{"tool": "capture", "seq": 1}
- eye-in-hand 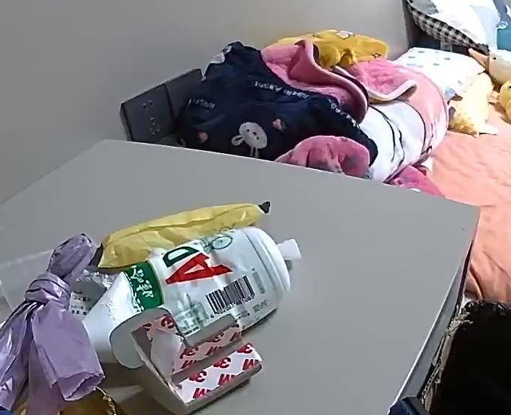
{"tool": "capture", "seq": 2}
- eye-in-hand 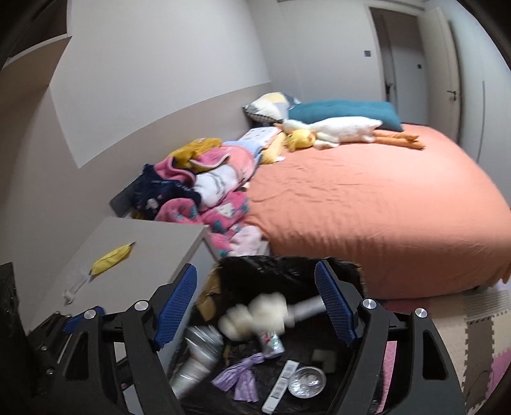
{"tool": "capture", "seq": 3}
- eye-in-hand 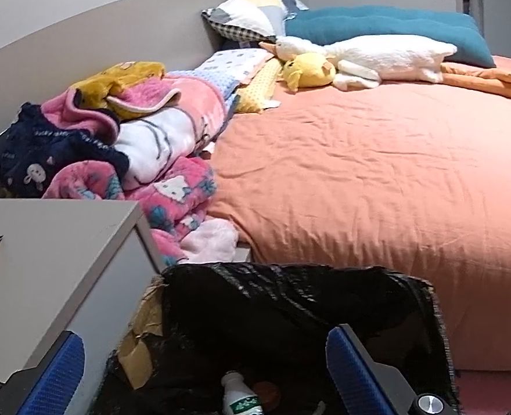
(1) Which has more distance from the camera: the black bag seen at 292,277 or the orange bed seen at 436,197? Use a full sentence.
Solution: Depth comparison of the orange bed seen at 436,197 and the black bag seen at 292,277: the farther is the orange bed.
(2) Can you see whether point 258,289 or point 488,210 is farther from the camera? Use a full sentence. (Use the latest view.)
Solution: Between point 258,289 and point 488,210, the more distant from the lens is point 488,210.
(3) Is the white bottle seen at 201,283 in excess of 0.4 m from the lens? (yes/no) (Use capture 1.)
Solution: no
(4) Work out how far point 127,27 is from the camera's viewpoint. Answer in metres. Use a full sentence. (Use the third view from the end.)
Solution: From where the picture was taken, point 127,27 is about 0.610 m away.
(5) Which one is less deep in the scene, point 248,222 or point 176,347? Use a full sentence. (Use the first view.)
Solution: Depth-wise, of point 248,222 and point 176,347, the nearer is point 176,347.
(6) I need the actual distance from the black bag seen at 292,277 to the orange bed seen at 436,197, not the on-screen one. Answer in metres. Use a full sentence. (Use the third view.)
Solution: Taking depth into account, the black bag seen at 292,277 and the orange bed seen at 436,197 are 0.534 m apart.
